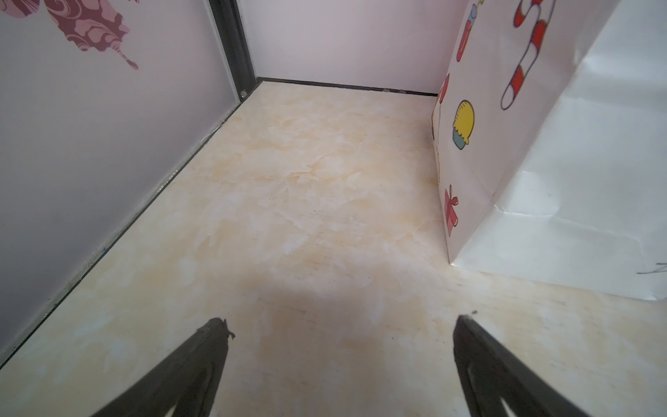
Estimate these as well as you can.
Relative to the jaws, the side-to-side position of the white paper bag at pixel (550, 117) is 94 mm right.
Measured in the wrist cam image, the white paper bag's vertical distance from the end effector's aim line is 72 mm up.
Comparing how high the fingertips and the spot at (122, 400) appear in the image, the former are higher.
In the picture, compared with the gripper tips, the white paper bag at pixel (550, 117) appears higher.
